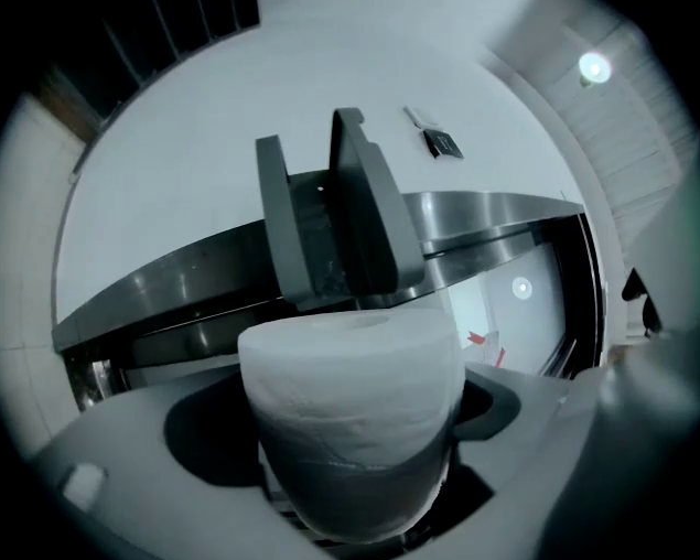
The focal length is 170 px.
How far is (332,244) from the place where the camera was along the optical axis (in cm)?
17.5

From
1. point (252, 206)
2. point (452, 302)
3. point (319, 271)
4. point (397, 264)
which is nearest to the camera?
point (397, 264)

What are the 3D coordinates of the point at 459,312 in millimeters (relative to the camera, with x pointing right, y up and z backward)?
(340, -103, -461)

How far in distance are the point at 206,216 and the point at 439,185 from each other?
0.435 m

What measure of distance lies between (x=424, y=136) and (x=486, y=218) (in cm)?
24.9

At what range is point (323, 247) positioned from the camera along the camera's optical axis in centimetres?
17.4

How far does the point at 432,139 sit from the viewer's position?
0.948 ft

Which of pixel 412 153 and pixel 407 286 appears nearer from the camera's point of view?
pixel 407 286

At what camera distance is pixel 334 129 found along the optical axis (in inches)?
4.88

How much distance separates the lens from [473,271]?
47.3 cm

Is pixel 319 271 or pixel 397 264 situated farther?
pixel 319 271

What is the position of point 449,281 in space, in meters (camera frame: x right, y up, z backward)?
(0.296, -0.006, -0.453)

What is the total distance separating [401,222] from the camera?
3.94 inches

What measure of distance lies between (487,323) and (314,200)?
25.68 inches

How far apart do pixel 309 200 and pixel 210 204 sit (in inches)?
8.06

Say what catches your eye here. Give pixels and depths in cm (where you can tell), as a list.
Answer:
- toilet paper roll [352, 368]
- wall-mounted holder [335, 224]: 17.5 cm

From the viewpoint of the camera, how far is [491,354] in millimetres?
466

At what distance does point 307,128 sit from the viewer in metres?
0.258
